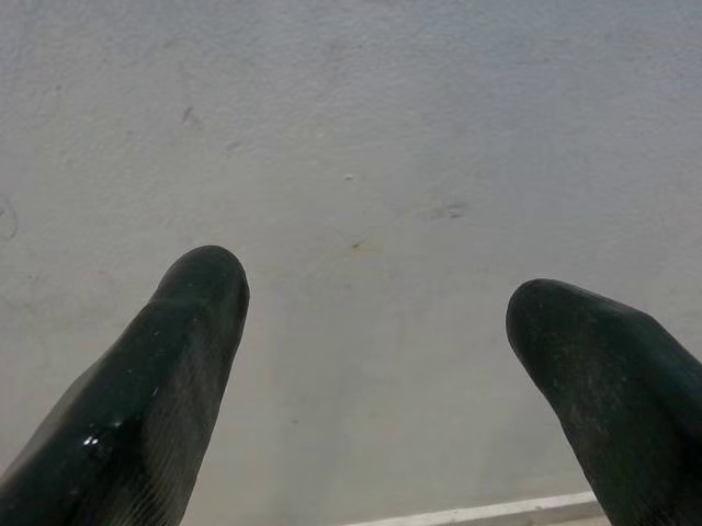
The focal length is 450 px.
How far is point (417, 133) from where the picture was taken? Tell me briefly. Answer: The z-distance from the camera to point (417, 133) is 30.4 centimetres.
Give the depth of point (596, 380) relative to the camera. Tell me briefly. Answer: Measured from the camera, point (596, 380) is 7.4 centimetres away.
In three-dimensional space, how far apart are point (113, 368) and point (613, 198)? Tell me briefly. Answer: As the crow flies, point (113, 368) to point (613, 198) is 41.7 centimetres.
